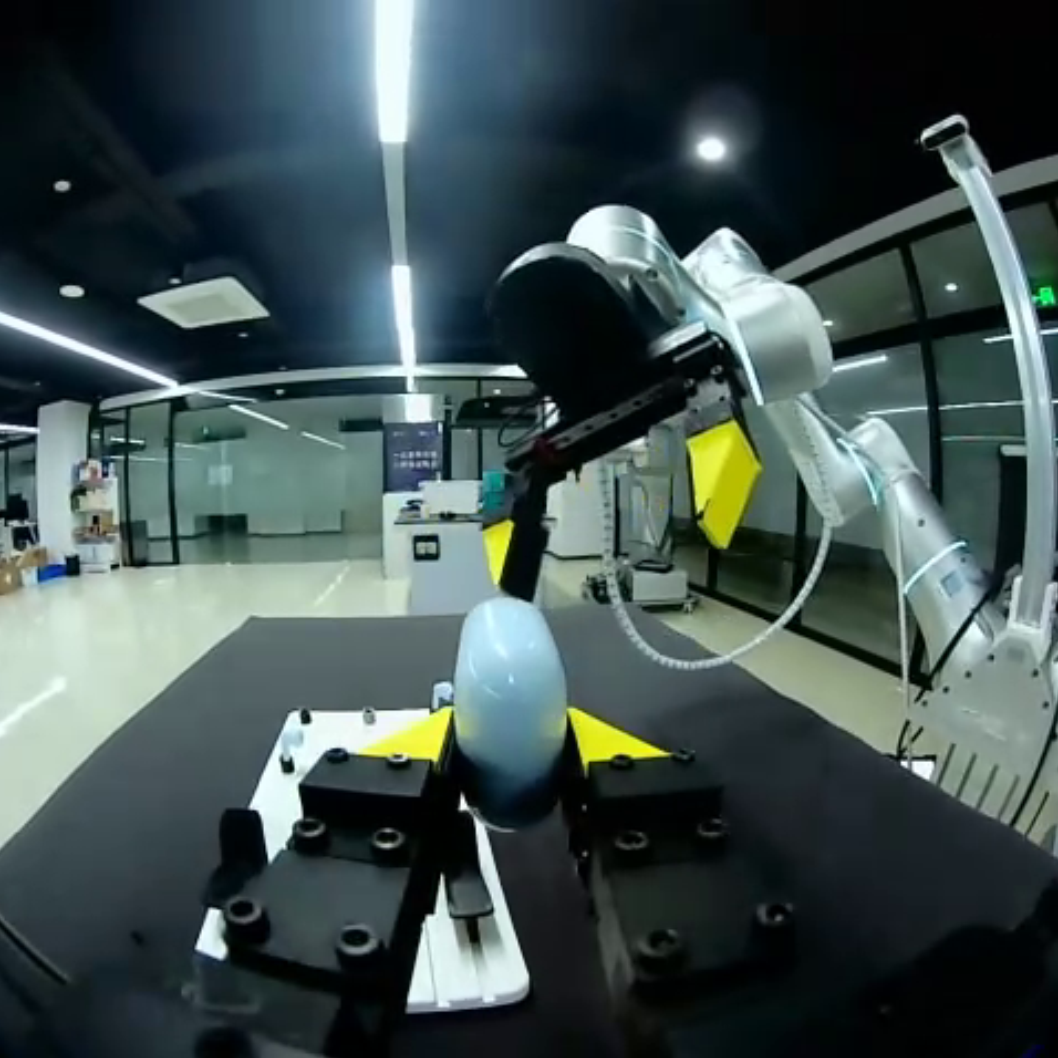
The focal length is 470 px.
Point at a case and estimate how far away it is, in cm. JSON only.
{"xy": [512, 698], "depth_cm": 9.1}
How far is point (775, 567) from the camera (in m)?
2.969
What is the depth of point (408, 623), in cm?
74.7
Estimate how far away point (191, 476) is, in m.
4.576
